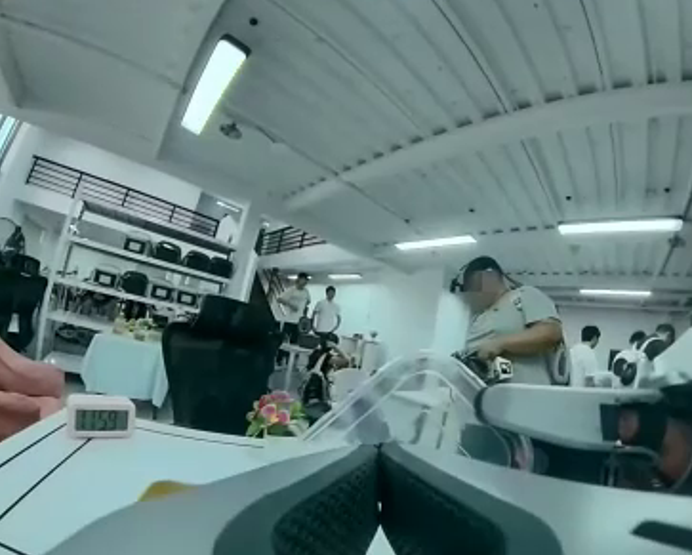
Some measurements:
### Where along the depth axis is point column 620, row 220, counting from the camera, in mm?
Its depth is about 1986 millimeters.

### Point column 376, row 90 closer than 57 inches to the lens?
no

